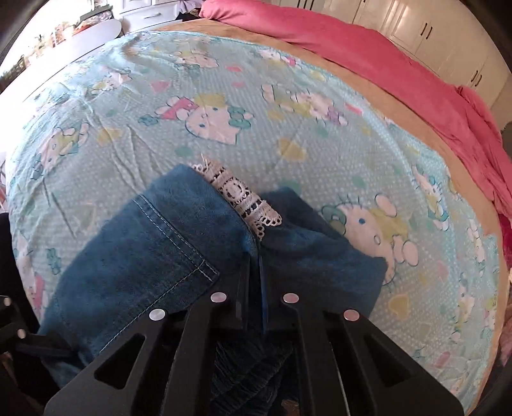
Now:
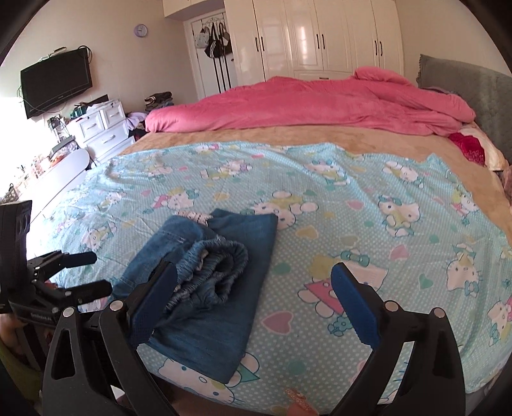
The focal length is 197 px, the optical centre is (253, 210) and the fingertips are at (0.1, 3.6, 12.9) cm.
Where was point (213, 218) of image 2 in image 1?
[282, 226]
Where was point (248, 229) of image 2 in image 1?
[345, 282]
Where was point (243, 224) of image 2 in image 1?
[336, 265]
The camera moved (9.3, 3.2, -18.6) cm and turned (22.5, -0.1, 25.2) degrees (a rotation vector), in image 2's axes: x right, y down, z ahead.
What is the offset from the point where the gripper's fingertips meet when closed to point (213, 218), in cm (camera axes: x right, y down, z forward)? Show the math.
Same point in image 1: (282, 226)
Lens distortion: small
Corrected for the turn = (282, 226) rotated by (-22.5, 0.1, -25.2) degrees = (308, 292)
Disparity in x = 308 − 213 = 95 px
Pixels from centre = 308 − 253 = 55 px
Depth = (focal length × move right − pixels from centre × move ahead) / disparity = (197 × 9.3 − 55 × (-18.6)) / 95 = (1832.1 − (-1023)) / 95 = 2855.1 / 95 = 30.1 cm
Right of the camera = (x − centre x) × depth / focal length = (213 − 253) × 30.1 / 197 = -6.1 cm
Down from the camera = (y − centre y) × depth / focal length = (218 − 210) × 30.1 / 197 = 1.2 cm
From the fingertips = (right, down, depth) − fingertips = (-6.1, 1.2, 30.1) − (0.1, 3.6, 12.9) = (-6.2, -2.4, 17.2) cm
Between the fingers? no
